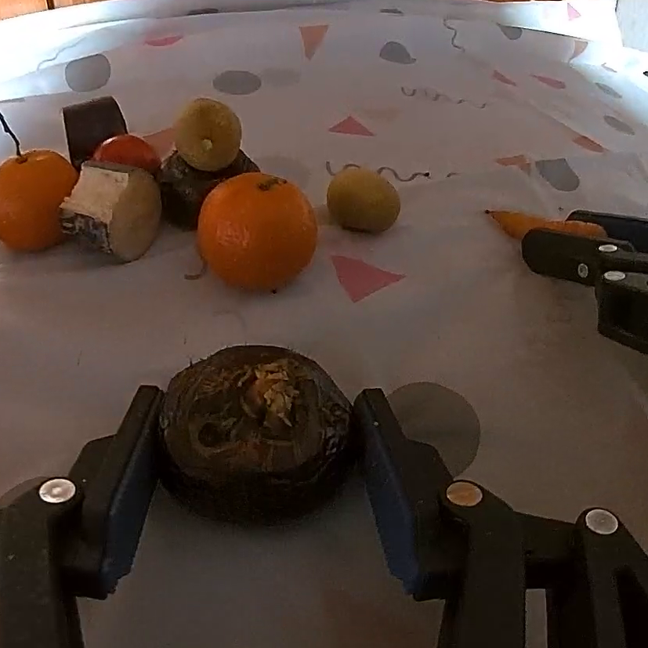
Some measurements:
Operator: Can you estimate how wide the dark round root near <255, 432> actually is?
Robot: roughly 0.043 metres
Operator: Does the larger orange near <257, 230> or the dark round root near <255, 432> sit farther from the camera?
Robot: the larger orange
